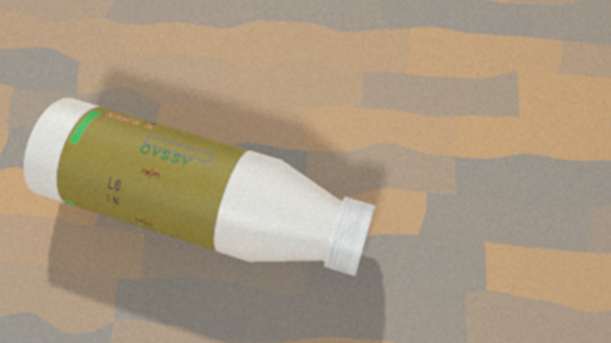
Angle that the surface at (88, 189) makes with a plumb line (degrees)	41°
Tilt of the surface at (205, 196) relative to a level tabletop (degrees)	18°
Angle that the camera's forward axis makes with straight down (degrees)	20°
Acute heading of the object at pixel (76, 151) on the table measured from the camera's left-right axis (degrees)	18°
